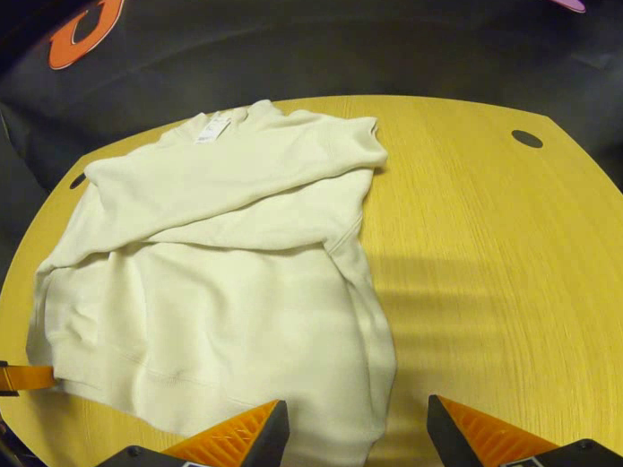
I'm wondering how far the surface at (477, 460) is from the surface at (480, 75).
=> 64.7 cm.
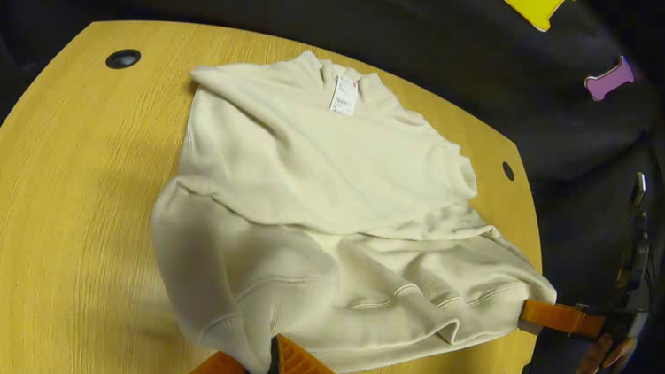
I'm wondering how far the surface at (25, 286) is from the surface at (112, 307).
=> 11.2 cm.
